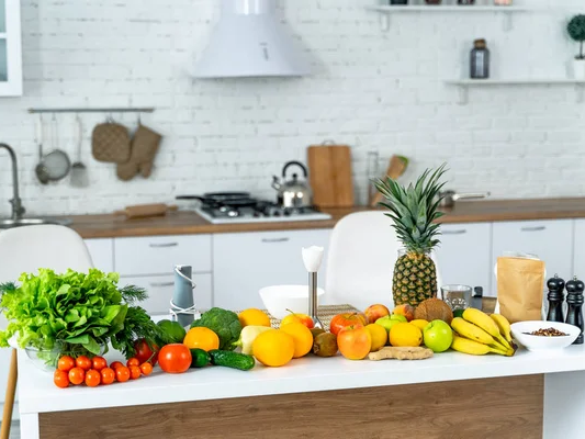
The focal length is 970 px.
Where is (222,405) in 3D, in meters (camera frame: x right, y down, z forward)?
(-0.18, 0.49, 2.54)

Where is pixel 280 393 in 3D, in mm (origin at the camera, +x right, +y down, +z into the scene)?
(-31, 450, 2523)

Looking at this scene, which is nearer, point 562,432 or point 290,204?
point 562,432

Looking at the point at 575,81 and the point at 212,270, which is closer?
the point at 212,270

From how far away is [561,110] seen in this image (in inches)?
235

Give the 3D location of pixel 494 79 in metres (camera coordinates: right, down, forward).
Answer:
(1.18, -0.82, 5.73)

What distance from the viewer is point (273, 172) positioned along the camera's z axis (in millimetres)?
5585

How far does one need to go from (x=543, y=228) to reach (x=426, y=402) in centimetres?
280

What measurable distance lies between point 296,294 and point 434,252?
1009mm

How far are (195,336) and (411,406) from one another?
0.63m

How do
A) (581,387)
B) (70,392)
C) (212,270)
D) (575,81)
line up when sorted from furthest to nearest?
(575,81) > (212,270) > (581,387) > (70,392)

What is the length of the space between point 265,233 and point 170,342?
238 cm

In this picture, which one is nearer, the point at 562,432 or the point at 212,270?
the point at 562,432

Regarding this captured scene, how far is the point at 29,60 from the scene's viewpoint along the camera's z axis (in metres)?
5.20

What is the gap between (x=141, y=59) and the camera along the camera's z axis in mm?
5333

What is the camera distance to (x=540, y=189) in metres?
6.01

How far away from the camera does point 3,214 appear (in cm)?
525

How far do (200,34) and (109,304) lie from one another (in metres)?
3.22

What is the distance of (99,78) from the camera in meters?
5.29

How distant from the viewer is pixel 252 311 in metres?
2.85

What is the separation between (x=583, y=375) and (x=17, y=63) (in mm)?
3249

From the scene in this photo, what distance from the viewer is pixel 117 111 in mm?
5336

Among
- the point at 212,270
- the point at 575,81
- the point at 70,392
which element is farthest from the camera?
the point at 575,81
